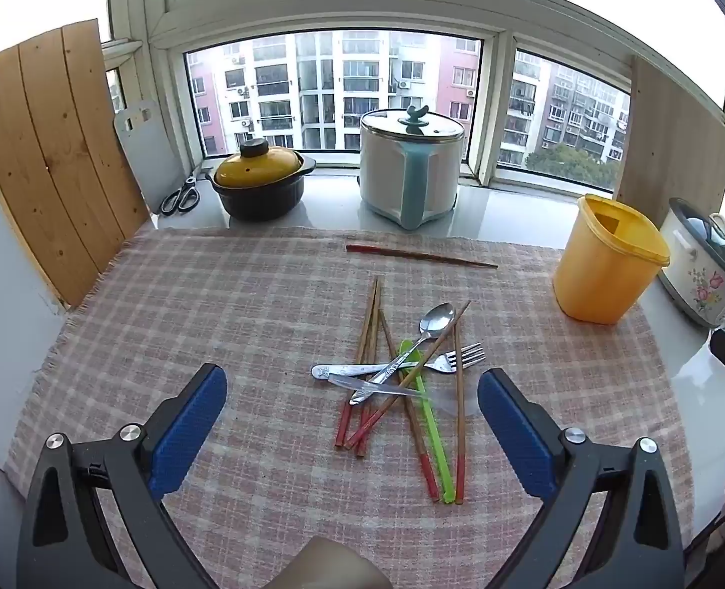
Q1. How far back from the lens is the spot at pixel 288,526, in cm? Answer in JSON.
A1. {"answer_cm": 20.0}

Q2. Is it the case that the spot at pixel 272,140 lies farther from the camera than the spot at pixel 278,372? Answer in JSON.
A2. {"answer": true}

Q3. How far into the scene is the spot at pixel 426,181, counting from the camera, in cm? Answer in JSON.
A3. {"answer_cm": 38.3}

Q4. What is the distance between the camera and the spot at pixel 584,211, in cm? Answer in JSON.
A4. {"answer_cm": 29.0}

